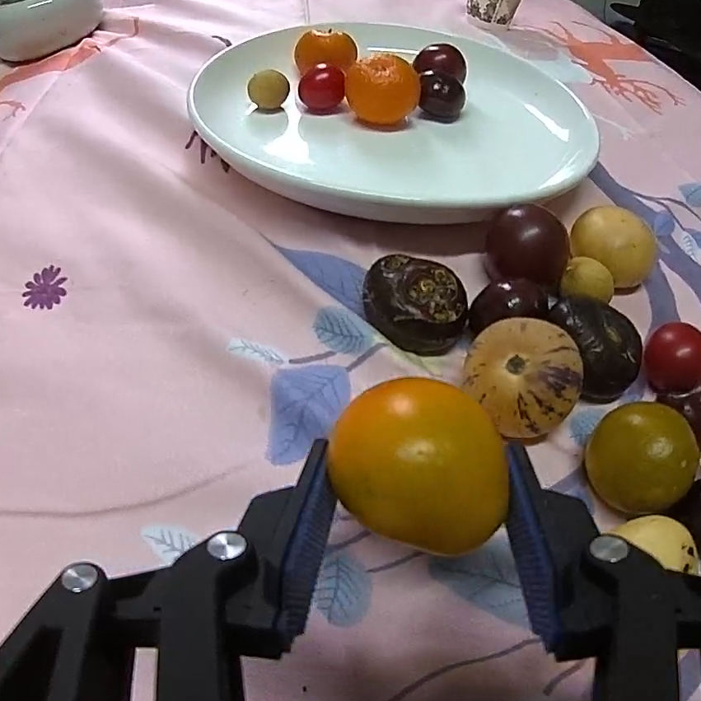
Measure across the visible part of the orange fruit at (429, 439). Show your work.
True size ≈ 3.6 cm
Edge pixels: (394, 540), (449, 384)
Size in pixels = sqrt((449 - 394)^2 + (540 - 384)^2) = 165 px
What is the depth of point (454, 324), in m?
0.192
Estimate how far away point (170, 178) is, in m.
0.241
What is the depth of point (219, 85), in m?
0.280
